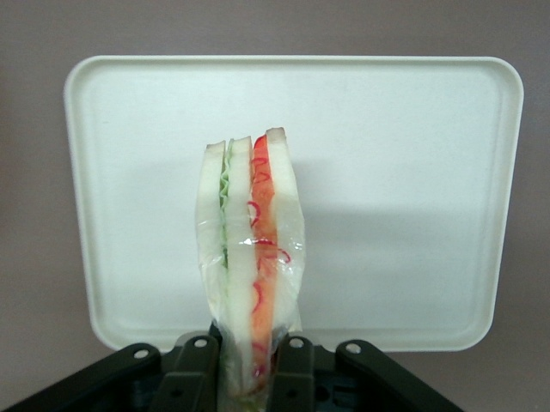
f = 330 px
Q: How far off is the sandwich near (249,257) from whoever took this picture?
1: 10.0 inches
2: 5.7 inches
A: 2: 5.7 inches
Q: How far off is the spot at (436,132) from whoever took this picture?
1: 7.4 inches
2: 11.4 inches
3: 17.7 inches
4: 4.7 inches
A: 2: 11.4 inches
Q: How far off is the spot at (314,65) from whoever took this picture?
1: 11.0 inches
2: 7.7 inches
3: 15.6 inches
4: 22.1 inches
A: 1: 11.0 inches
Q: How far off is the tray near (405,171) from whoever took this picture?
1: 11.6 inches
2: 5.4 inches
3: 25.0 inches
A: 1: 11.6 inches
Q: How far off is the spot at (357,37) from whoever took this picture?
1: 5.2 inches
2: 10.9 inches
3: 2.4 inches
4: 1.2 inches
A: 2: 10.9 inches
